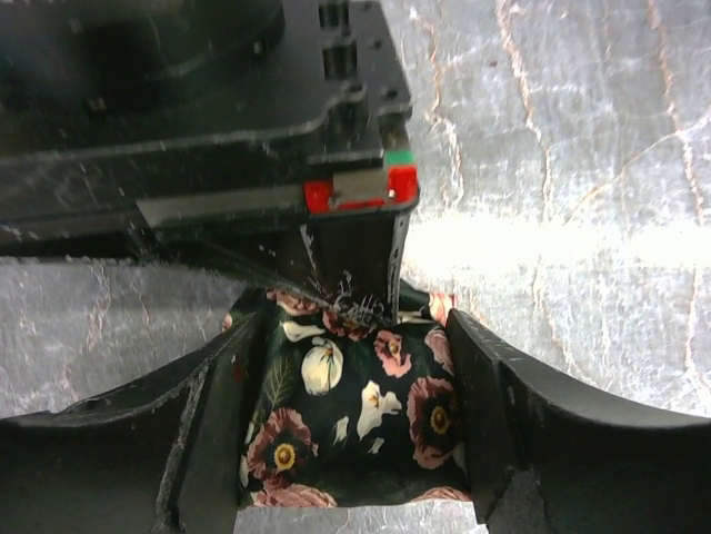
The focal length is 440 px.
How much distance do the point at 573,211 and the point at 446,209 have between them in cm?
5.6

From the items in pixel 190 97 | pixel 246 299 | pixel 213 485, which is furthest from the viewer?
pixel 246 299

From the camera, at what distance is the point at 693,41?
0.653 feet

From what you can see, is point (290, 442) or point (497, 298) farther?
point (497, 298)

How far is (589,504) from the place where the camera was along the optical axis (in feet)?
0.20

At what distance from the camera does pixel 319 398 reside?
12.0 cm

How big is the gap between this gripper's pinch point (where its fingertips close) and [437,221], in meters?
0.06

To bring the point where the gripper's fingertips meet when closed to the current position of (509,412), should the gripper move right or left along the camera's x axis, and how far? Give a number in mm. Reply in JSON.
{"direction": "right", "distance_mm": 31}

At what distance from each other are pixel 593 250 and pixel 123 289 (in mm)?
193

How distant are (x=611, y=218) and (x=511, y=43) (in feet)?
0.29

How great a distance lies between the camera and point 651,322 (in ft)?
0.61

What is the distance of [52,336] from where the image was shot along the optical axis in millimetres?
164

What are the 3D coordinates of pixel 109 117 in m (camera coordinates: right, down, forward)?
(-0.039, -0.024, 0.067)

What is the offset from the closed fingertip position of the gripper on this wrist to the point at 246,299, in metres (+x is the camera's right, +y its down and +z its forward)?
(-0.040, -0.007, 0.007)

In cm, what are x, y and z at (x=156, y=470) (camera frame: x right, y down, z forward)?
(-3.3, 3.3, 7.0)

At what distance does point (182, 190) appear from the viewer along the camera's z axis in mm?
71

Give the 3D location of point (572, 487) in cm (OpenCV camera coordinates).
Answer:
(3.1, 3.2, 6.3)

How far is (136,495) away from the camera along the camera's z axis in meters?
0.07

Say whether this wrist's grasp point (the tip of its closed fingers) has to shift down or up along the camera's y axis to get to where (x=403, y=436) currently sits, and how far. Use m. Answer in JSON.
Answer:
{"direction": "down", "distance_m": 0.027}

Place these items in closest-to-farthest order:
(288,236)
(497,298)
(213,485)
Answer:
(213,485), (288,236), (497,298)

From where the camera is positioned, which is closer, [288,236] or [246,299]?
[288,236]

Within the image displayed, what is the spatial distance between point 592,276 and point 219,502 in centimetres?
16.4

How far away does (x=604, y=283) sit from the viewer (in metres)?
0.18

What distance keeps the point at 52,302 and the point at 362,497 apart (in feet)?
0.45

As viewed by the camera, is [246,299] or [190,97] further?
[246,299]

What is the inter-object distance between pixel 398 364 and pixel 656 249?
138mm

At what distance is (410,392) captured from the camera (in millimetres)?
123
